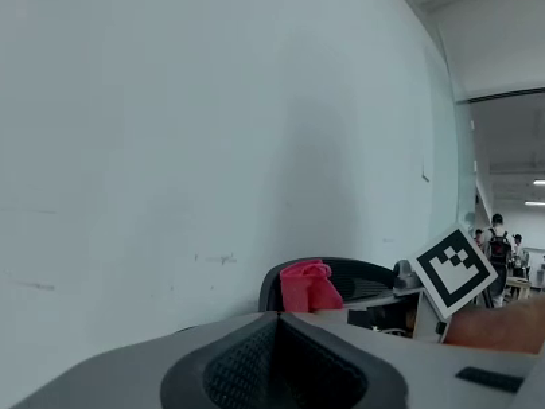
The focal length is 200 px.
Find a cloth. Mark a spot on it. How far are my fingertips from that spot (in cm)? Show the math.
Where the fingertips would meet: at (289, 306), depth ≈ 11.0 cm
Cloth: at (308, 284), depth ≈ 21.4 cm
Ahead = object depth − fingertip depth = 21.4 − 11.0 = 10.4 cm
Right of the fingertips ≈ 2.8 cm
Down from the fingertips ≈ 2.5 cm
Total distance = √(ahead² + right² + down²) = √(10.4² + 2.8² + 2.5²) = 11.1 cm
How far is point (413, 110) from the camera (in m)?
0.693
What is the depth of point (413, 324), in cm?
14.8
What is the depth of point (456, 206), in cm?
96.5
